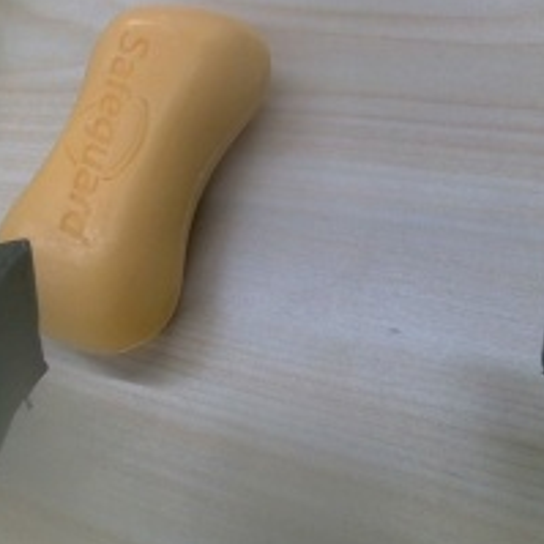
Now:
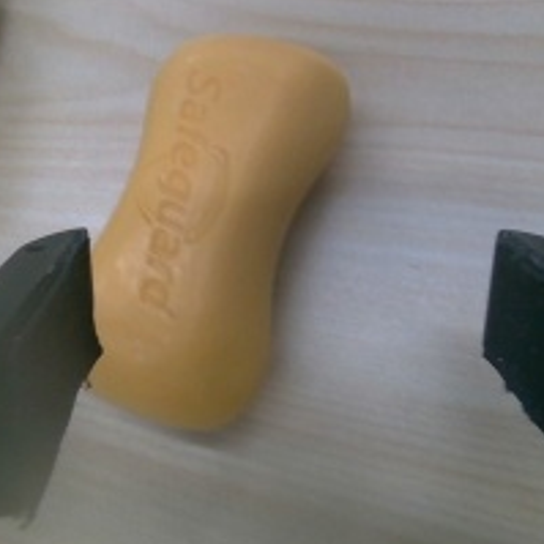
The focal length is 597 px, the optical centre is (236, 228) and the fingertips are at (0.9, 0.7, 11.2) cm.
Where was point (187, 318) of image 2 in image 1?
[99, 245]
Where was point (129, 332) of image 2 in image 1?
[46, 257]
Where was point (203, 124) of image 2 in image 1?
[129, 78]
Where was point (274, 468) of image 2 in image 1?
[213, 407]
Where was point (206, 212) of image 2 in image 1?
[125, 153]
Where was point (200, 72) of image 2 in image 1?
[132, 33]
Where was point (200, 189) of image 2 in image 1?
[121, 134]
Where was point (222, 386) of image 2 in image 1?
[131, 311]
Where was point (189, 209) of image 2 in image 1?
[110, 151]
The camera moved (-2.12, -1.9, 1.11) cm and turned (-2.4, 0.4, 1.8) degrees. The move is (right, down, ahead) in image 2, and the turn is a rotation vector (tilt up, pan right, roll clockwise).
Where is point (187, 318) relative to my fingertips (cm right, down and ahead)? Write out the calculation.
In image 1: (99, 245)
Lens distortion: small
Without the rotation = (99, 245) rotated by (2.4, -0.4, -1.8) degrees = (95, 224)
Shift in y = 224 - 318 = -94 px
Pixels from centre = 224 - 228 = -4 px
Depth = (focal length * move down - pixels from centre * move ahead) / shift = (597 * (-1.9) - (-4) * 1.11) / (-94) = (-1134.3 - (-4.44)) / (-94) = -1129.86 / (-94) = 12.0 cm
Right of the camera = (x - centre x) * depth / focal length = (187 - 236) * 12.0 / 597 = -1.0 cm
Down from the camera = (y - centre y) * depth / focal length = (318 - 228) * 12.0 / 597 = 1.8 cm
Offset = (right, down, depth) - fingertips = (-1.0, 1.8, 12.0) - (0.9, 0.7, 11.2) = (-1.9, 1.1, 0.8) cm
Between the fingers? maybe
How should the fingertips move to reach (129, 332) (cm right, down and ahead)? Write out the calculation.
In image 1: (46, 257)
Lens distortion: small
Without the rotation = (46, 257) rotated by (2.4, -0.4, -1.8) degrees = (42, 238)
Shift in y = 238 - 332 = -94 px
Pixels from centre = 238 - 228 = 10 px
Depth = (focal length * move down - pixels from centre * move ahead) / shift = (597 * (-1.9) - 10 * 1.11) / (-94) = (-1134.3 - 11.1) / (-94) = -1145.4 / (-94) = 12.2 cm
Right of the camera = (x - centre x) * depth / focal length = (129 - 236) * 12.2 / 597 = -2.2 cm
Down from the camera = (y - centre y) * depth / focal length = (332 - 228) * 12.2 / 597 = 2.1 cm
Offset = (right, down, depth) - fingertips = (-2.2, 2.1, 12.2) - (0.9, 0.7, 11.2) = (-3.1, 1.4, 1.0) cm
Between the fingers? maybe
